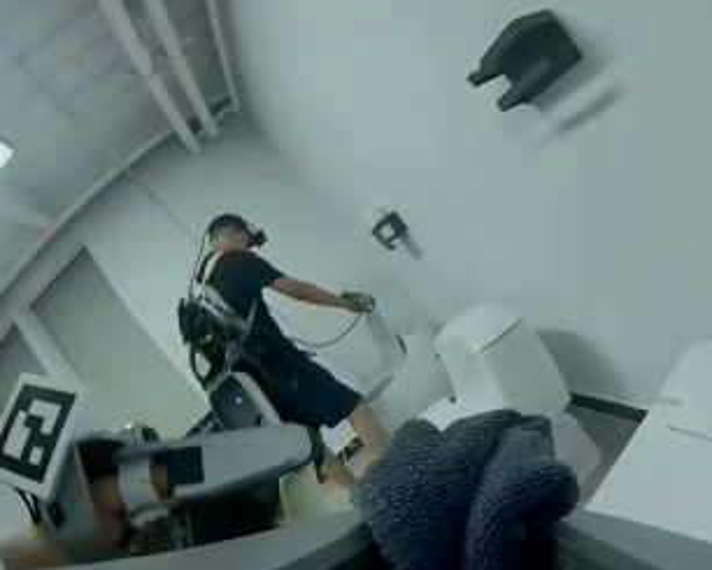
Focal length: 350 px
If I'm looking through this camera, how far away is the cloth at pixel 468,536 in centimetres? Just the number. 6.8
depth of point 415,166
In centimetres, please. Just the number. 117.1
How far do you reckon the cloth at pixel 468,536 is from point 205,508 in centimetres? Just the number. 18.0
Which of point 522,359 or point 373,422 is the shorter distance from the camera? point 522,359
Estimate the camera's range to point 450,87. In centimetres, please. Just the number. 77.9
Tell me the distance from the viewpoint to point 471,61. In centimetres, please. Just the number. 67.1
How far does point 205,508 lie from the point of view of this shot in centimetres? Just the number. 18.6
